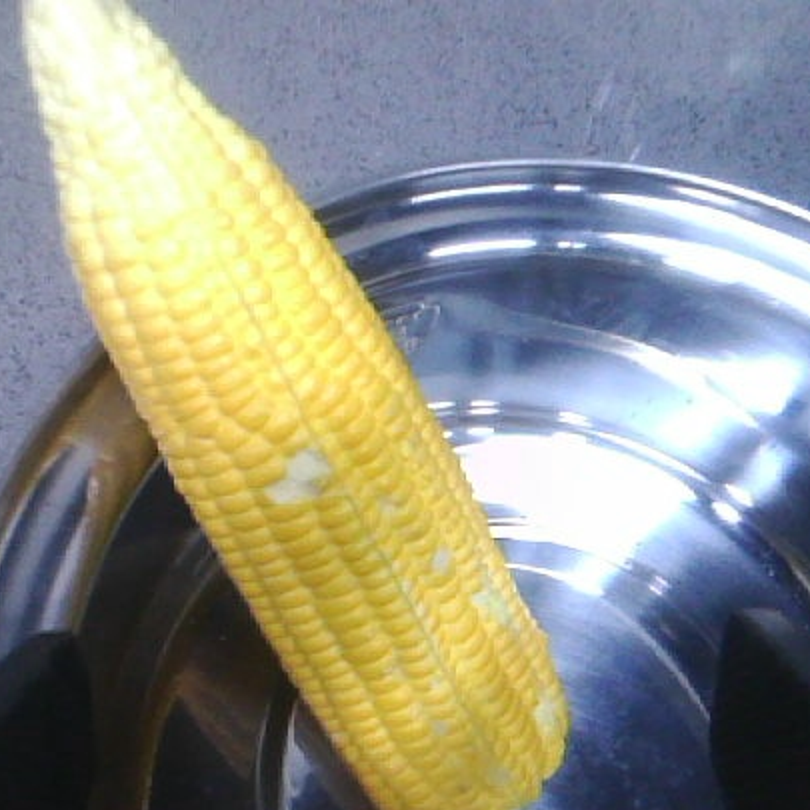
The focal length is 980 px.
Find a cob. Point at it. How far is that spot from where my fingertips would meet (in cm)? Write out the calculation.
Where the fingertips would meet: pixel (404, 681), depth ~ 12.0 cm
Cob: pixel (315, 469), depth ~ 16.9 cm
Ahead = object depth - fingertip depth = 16.9 - 12.0 = 4.9 cm
Right of the fingertips ~ -1.5 cm
Down from the fingertips ~ -2.4 cm
Total distance = sqrt(ahead**2 + right**2 + down**2) = sqrt(4.9**2 + (-1.5)**2 + (-2.4)**2) = 5.7 cm
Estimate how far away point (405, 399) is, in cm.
18.6
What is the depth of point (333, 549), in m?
0.178
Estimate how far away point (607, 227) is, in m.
0.232
